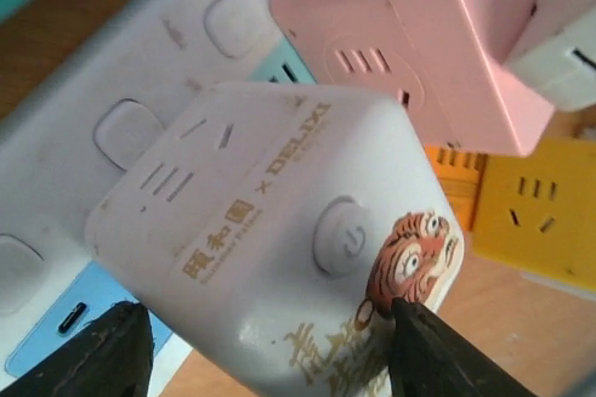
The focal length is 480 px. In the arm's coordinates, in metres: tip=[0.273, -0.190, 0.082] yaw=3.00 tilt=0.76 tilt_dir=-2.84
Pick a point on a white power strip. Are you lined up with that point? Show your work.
White power strip: pixel (15, 204)
Spot straight below the gripper: (268, 327)
Error right in the picture ~ -0.035 m
Error up in the picture ~ 0.022 m
Picture right, in the arm's axes = (cos(yaw), sin(yaw)) = (cos(3.00), sin(3.00)) = (-0.990, 0.141)
Picture up, in the arm's axes = (-sin(yaw), cos(yaw)) = (-0.141, -0.990)
Move = error right * picture right + error up * picture up = -0.035 * (-0.990, 0.141) + 0.022 * (-0.141, -0.990) = (0.032, -0.027) m
New position = tip + move = (0.273, -0.190) + (0.032, -0.027) = (0.305, -0.217) m
Distance to move = sqrt(0.032**2 + (-0.027)**2) = 0.042 m
Lined up (within 0.02 m)? 0.042 >= 0.02, so no
